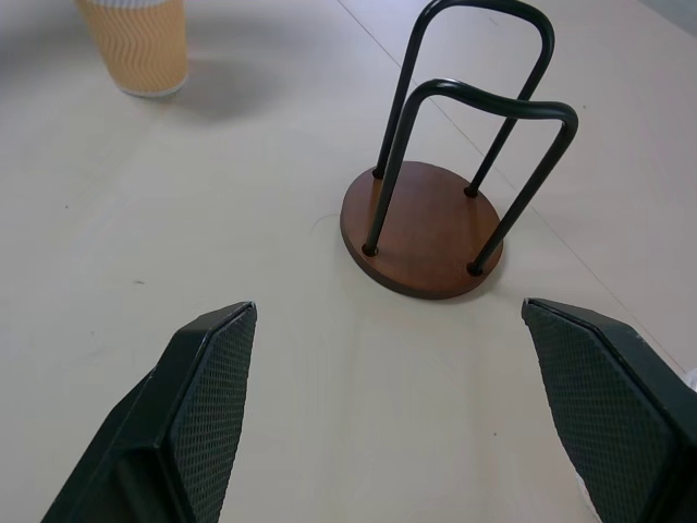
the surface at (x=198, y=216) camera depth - 0.249 m.
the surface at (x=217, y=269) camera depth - 0.231 m.
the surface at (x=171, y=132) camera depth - 0.285 m.
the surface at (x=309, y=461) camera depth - 0.189 m.
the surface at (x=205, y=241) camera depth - 0.239 m.
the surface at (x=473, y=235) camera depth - 0.267 m.
